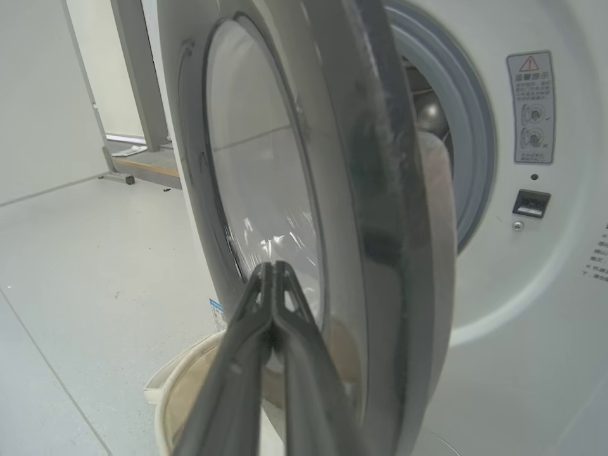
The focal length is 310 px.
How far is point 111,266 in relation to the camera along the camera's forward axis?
3.587 ft

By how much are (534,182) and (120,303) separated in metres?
1.028

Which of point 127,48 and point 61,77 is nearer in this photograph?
point 61,77

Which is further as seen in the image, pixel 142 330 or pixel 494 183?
pixel 142 330

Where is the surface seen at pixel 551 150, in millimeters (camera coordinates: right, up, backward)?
(190, 60, -254)

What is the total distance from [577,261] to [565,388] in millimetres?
136

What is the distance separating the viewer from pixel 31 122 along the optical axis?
1602 mm

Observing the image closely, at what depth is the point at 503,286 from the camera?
31.8cm

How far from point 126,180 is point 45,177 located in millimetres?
459

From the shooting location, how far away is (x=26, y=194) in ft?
5.528

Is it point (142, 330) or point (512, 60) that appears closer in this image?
point (512, 60)

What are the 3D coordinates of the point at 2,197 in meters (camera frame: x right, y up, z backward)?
(-1.741, 0.174, -1.594)

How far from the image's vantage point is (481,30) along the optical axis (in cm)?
25.1

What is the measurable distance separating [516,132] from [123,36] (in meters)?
2.447

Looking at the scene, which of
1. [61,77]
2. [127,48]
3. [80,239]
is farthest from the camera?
[127,48]

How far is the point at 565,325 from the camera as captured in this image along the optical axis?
0.939 ft

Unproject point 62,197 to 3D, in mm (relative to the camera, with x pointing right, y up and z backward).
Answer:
(-1497, 187, -1774)

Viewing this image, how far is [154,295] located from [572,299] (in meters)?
0.982

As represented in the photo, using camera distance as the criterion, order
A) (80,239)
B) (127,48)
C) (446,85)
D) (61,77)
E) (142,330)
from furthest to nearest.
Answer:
(127,48) > (61,77) > (80,239) > (142,330) > (446,85)

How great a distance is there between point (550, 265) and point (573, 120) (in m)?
0.117

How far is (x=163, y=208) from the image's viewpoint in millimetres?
1602

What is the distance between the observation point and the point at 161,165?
1.967 m

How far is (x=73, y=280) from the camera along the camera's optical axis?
1018 millimetres
